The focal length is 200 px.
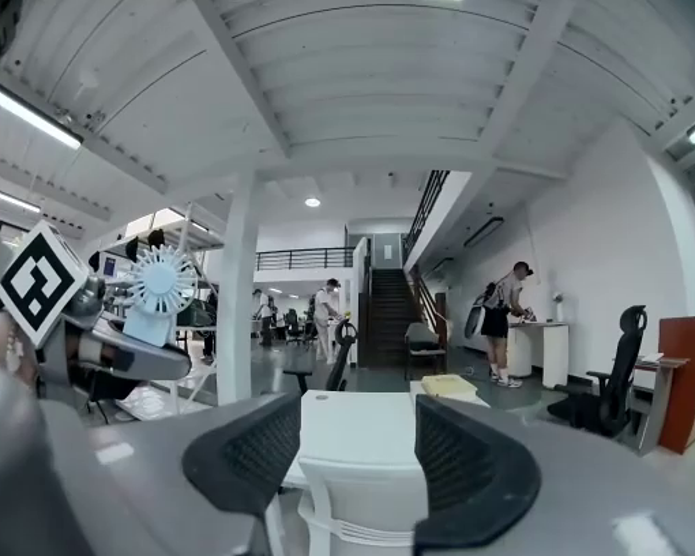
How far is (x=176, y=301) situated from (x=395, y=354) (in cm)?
395.8

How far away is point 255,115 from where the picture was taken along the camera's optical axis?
136.5 cm

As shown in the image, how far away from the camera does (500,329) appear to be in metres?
2.186

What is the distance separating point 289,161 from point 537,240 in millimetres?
3407

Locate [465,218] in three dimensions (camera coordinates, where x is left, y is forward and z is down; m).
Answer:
(-2.069, 3.262, -1.076)

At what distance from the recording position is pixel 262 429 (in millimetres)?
64

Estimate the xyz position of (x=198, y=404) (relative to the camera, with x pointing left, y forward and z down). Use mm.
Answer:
(1608, 1683, 1308)

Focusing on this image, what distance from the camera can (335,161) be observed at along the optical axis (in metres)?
1.899

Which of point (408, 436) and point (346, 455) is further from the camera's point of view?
point (408, 436)

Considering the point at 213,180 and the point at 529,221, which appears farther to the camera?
the point at 529,221

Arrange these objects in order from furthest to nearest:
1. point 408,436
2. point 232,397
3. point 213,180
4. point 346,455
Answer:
1. point 213,180
2. point 232,397
3. point 408,436
4. point 346,455

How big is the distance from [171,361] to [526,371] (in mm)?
3435

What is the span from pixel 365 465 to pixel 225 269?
1.934m

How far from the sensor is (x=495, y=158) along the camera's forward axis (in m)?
1.659

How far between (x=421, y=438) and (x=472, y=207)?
367.6 cm

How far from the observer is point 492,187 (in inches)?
93.23

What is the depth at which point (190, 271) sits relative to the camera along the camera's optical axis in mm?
191

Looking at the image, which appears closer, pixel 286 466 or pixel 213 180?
pixel 286 466

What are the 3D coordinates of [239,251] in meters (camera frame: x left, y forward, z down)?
(0.994, 1.768, -0.253)

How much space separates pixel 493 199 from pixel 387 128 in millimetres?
2052

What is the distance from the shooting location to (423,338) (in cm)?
255.8

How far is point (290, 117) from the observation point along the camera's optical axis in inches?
63.74

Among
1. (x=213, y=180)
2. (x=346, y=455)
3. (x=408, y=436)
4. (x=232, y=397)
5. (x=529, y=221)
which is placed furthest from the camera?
(x=529, y=221)
